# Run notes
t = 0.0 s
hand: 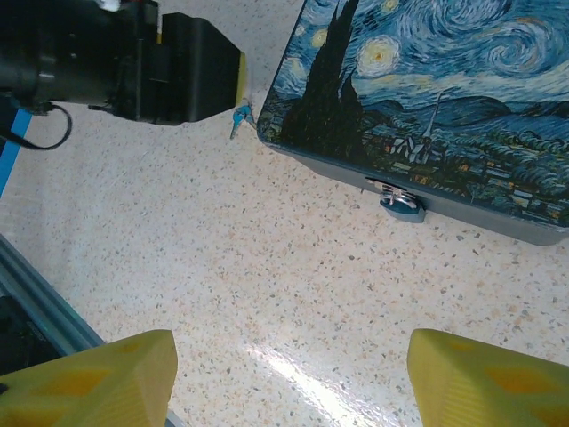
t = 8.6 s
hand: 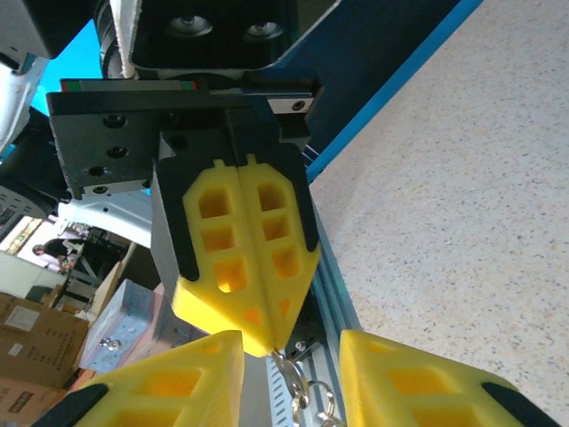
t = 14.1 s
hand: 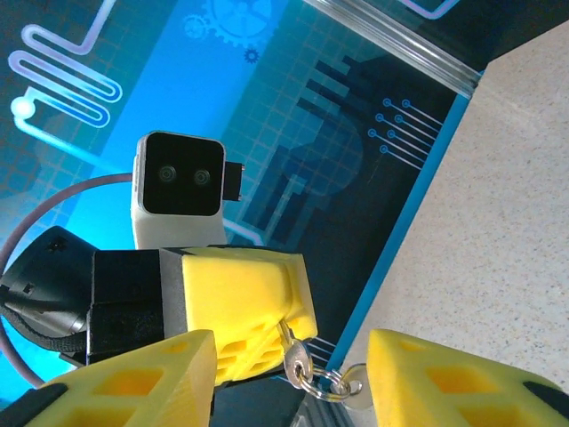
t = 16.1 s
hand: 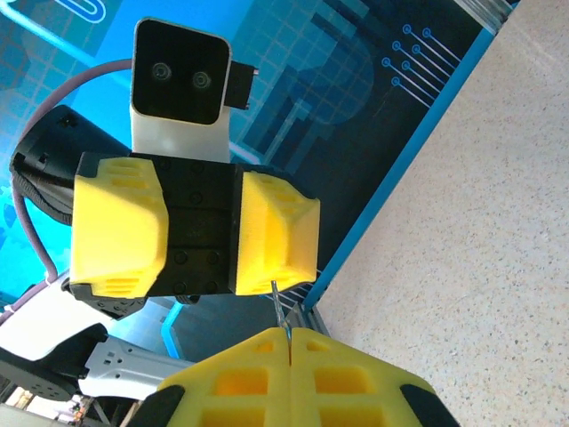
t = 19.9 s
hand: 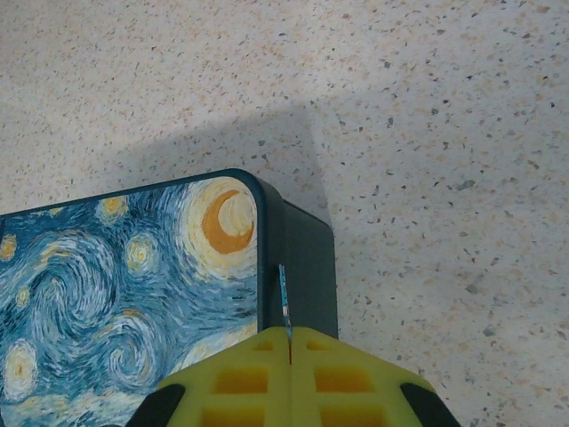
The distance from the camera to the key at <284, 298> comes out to 10 cm.
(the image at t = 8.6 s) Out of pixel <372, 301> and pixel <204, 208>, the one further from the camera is pixel <372, 301>.
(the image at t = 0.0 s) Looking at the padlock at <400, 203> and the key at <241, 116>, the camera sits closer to the padlock.
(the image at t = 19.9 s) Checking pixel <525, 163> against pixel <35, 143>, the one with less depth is pixel <525, 163>.
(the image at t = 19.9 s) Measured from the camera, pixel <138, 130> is 25 cm away.
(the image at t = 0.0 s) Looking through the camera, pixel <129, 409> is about 7 cm away.
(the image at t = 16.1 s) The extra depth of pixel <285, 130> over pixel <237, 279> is 55 cm.
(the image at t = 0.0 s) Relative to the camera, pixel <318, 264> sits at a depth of 26 cm.
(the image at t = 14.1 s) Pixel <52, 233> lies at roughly 22 cm from the camera.
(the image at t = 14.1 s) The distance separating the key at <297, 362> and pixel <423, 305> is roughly 48 cm.
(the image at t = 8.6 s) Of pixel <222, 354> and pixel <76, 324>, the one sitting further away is pixel <76, 324>.
